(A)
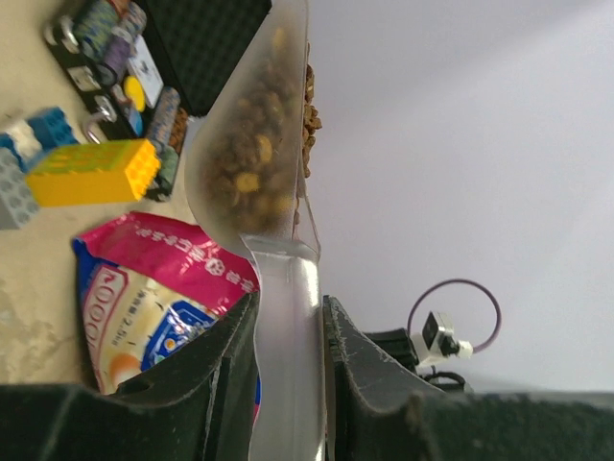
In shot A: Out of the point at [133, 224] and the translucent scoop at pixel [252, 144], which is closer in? The translucent scoop at pixel [252, 144].
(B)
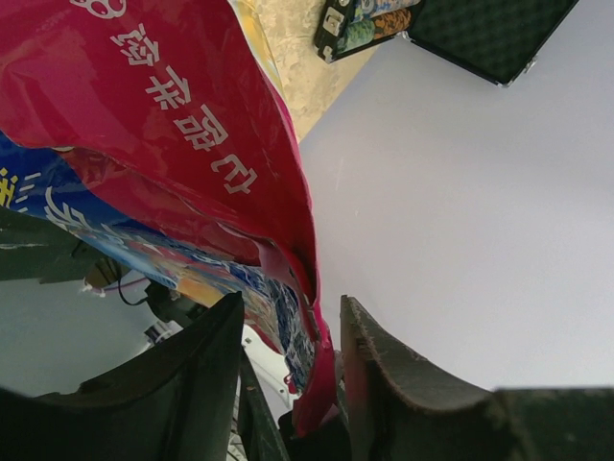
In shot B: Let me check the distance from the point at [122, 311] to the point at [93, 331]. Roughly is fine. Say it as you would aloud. Five centimetres.
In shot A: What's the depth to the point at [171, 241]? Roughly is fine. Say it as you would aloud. Fifty centimetres.
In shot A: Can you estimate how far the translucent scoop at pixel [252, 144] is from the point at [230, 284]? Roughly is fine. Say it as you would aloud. Thirty-eight centimetres.
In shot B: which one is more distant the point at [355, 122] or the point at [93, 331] The point at [355, 122].
